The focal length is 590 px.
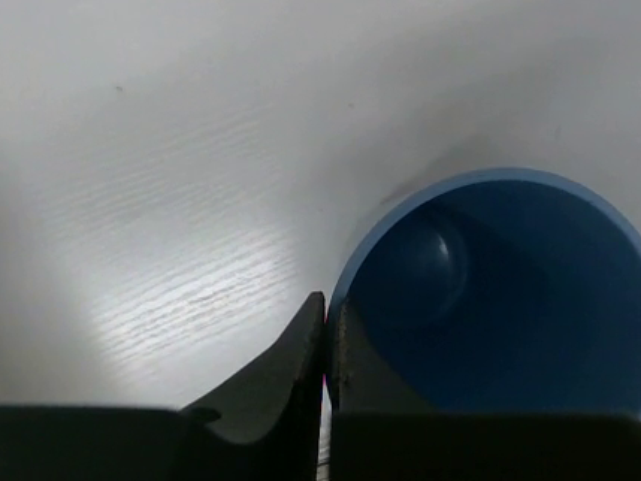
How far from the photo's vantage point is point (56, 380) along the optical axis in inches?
11.98

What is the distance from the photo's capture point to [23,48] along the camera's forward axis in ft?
0.96

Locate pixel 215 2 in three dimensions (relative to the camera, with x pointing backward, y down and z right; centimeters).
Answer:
(-29.0, -11.7, -5.1)

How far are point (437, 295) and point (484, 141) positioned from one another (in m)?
0.08

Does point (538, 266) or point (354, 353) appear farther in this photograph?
point (538, 266)

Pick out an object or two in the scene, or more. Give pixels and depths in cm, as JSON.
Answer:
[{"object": "blue cup", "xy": [505, 305], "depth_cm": 21.9}]

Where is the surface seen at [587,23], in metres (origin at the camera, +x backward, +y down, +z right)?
(-0.286, -0.110, 0.135)

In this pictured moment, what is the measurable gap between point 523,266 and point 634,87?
0.15 metres

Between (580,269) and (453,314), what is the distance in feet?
0.31

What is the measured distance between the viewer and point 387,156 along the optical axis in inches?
11.54

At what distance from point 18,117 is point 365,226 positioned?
0.18m

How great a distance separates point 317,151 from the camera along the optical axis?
0.964ft

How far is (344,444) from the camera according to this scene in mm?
33

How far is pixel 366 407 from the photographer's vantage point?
0.08 meters

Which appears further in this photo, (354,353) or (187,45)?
(187,45)

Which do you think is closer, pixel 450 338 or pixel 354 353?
pixel 354 353

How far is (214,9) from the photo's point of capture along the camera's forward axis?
0.29 metres

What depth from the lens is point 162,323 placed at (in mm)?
301
